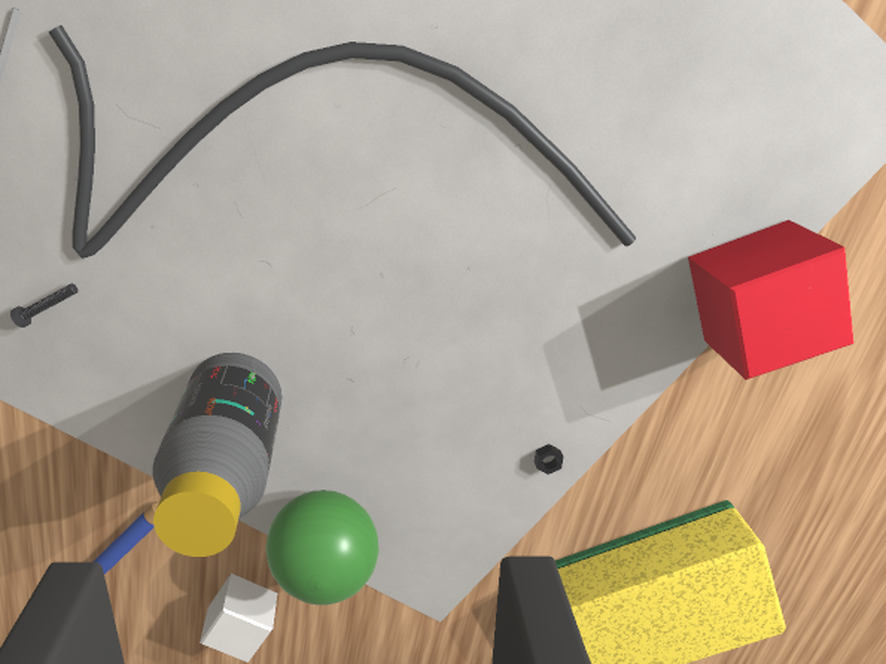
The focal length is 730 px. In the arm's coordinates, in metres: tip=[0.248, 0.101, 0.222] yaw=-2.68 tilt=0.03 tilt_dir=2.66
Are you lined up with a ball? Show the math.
Ball: at (322, 547)
Going straight down, the gripper lands at: (339, 205)
Error right in the picture ≈ -0.012 m
Error up in the picture ≈ -0.146 m
Picture right, in the arm's axes = (cos(yaw), sin(yaw)) = (cos(-2.68), sin(-2.68)) = (-0.895, -0.445)
Picture up, in the arm's axes = (-sin(yaw), cos(yaw)) = (0.445, -0.895)
Move = error right × picture right + error up × picture up = -0.012 × (-0.895, -0.445) + (-0.146) × (0.445, -0.895) = (-0.054, 0.136) m
Target = tip + move = (0.248, 0.101) + (-0.054, 0.136) = (0.194, 0.237) m
Length of the move = √((-0.054)² + 0.136²) = 0.146 m
Lined up (within 0.02 m)? 0.146 ≥ 0.02, so no
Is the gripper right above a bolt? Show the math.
Bolt: at (40, 305)
Going straight down, the gripper lands at: (339, 205)
Error right in the picture ≈ -0.135 m
Error up in the picture ≈ -0.041 m
Picture right, in the arm's axes = (cos(yaw), sin(yaw)) = (cos(-2.68), sin(-2.68)) = (-0.895, -0.445)
Picture up, in the arm's axes = (-sin(yaw), cos(yaw)) = (0.445, -0.895)
Move = error right × picture right + error up × picture up = -0.135 × (-0.895, -0.445) + (-0.041) × (0.445, -0.895) = (0.103, 0.097) m
Target = tip + move = (0.248, 0.101) + (0.103, 0.097) = (0.351, 0.198) m
Length of the move = √(0.103² + 0.097²) = 0.141 m
Lined up (within 0.02 m)? 0.141 ≥ 0.02, so no
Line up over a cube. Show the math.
Cube: at (773, 298)
Going straight down, the gripper lands at: (339, 205)
Error right in the picture ≈ 0.173 m
Error up in the picture ≈ -0.029 m
Picture right, in the arm's axes = (cos(yaw), sin(yaw)) = (cos(-2.68), sin(-2.68)) = (-0.895, -0.445)
Picture up, in the arm's axes = (-sin(yaw), cos(yaw)) = (0.445, -0.895)
Move = error right × picture right + error up × picture up = 0.173 × (-0.895, -0.445) + (-0.029) × (0.445, -0.895) = (-0.168, -0.051) m
Target = tip + move = (0.248, 0.101) + (-0.168, -0.051) = (0.080, 0.050) m
Length of the move = √((-0.168)² + (-0.051)²) = 0.176 m
Lined up already (within 0.02 m)? 0.176 ≥ 0.02, so no
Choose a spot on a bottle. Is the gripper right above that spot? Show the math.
Bottle: at (216, 453)
Going straight down, the gripper lands at: (339, 205)
Error right in the picture ≈ -0.048 m
Error up in the picture ≈ -0.074 m
Picture right, in the arm's axes = (cos(yaw), sin(yaw)) = (cos(-2.68), sin(-2.68)) = (-0.895, -0.445)
Picture up, in the arm's axes = (-sin(yaw), cos(yaw)) = (0.445, -0.895)
Move = error right × picture right + error up × picture up = -0.048 × (-0.895, -0.445) + (-0.074) × (0.445, -0.895) = (0.010, 0.088) m
Target = tip + move = (0.248, 0.101) + (0.010, 0.088) = (0.258, 0.189) m
Length of the move = √(0.010² + 0.088²) = 0.089 m
Lined up (within 0.02 m)? 0.089 ≥ 0.02, so no
